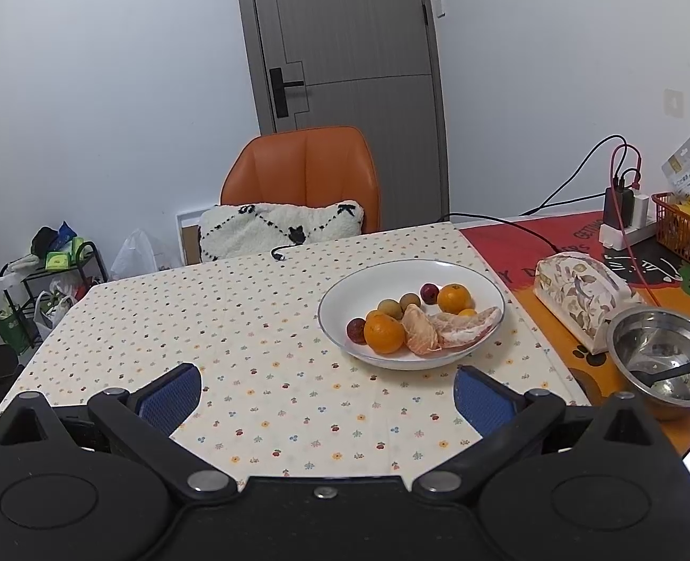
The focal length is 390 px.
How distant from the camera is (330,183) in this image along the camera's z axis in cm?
110.5

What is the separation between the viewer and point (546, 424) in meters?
0.07

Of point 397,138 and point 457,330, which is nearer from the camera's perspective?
point 457,330

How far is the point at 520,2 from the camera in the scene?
93.1 centimetres

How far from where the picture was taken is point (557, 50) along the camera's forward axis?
2.838ft

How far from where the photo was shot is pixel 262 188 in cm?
114.9

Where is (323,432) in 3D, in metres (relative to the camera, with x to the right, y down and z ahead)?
(-0.018, 0.138, 0.340)

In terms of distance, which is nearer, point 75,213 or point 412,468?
point 412,468

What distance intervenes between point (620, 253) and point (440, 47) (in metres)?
1.52

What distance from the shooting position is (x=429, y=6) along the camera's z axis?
157.2 centimetres

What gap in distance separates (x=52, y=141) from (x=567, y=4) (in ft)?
7.52

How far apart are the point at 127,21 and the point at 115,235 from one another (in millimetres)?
1131

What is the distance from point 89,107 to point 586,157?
211.0 centimetres

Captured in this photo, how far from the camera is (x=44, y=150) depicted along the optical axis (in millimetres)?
1572

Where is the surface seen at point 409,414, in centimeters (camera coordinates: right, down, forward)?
(6.1, 12.3, 34.8)

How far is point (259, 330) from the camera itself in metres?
0.50

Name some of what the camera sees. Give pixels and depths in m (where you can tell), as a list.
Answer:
- white plate (351, 288): 0.506 m
- floral tissue box (579, 296): 0.388 m
- orange chair (304, 177): 1.145 m
- spoon (677, 371)

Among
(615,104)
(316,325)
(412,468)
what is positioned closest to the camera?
(412,468)
